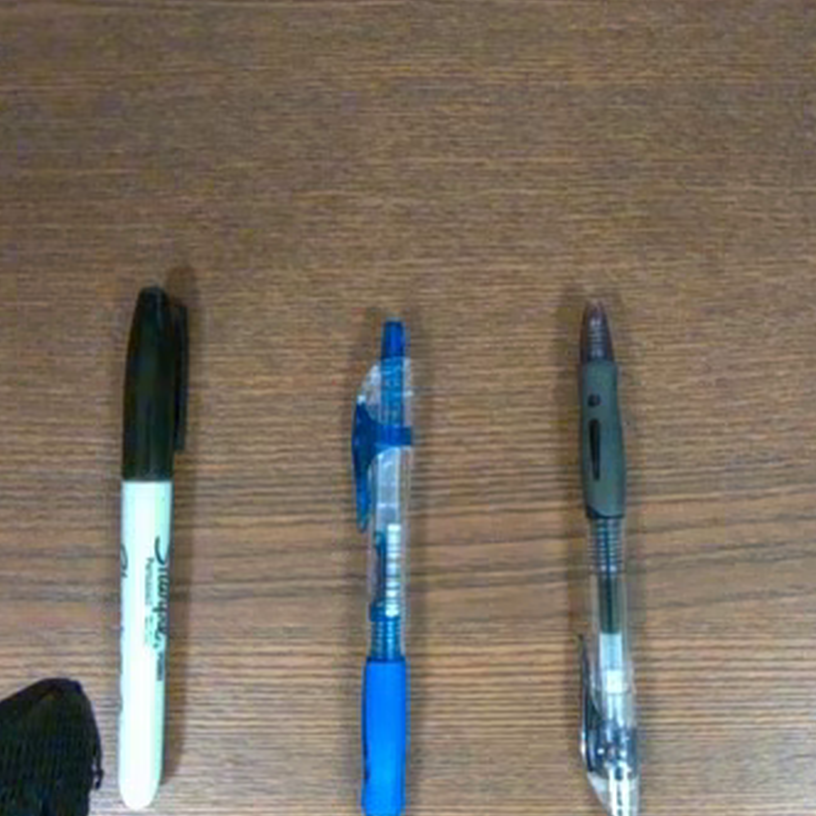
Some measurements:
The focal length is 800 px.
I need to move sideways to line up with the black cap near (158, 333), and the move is 86 mm to the left.
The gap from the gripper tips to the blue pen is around 123 mm.
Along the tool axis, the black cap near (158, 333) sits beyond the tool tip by 127 mm.
